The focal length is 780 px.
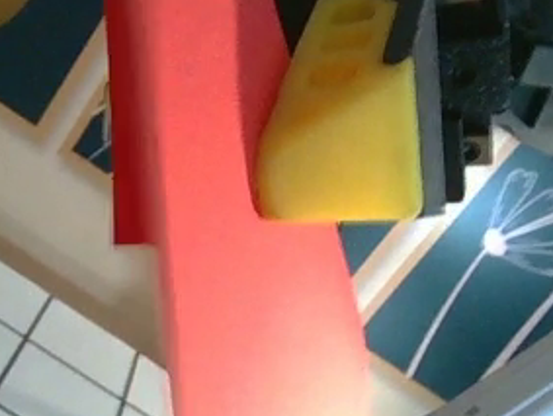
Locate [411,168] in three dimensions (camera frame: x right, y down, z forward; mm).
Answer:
(26, -8, 159)

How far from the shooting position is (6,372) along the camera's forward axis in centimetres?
58.1

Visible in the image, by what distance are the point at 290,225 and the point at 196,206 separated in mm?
56

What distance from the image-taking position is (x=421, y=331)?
0.808 meters

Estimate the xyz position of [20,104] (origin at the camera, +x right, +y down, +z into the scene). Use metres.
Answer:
(-0.255, -0.104, 0.748)

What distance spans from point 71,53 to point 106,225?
6.94 inches

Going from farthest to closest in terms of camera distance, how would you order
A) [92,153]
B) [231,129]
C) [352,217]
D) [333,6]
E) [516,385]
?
[92,153]
[516,385]
[333,6]
[352,217]
[231,129]

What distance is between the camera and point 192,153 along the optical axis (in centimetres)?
11.6

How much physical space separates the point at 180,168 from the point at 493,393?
42.9cm

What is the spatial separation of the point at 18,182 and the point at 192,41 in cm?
69.4

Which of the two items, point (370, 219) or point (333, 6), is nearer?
point (370, 219)

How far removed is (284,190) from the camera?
0.490 feet

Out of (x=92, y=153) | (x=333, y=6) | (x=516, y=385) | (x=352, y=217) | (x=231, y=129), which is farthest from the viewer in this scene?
(x=92, y=153)

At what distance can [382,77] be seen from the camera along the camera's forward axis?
0.510 ft

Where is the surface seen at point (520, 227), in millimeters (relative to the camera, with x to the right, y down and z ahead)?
(228, 19, 770)

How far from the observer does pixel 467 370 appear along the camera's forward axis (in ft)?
2.697

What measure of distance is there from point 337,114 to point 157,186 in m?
0.056

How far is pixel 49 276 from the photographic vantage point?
2.578ft

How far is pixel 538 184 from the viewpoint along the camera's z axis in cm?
76.0

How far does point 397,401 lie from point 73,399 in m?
0.373

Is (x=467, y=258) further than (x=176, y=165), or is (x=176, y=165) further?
(x=467, y=258)

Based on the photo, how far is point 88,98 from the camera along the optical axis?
2.464ft

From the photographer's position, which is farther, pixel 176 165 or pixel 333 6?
pixel 333 6
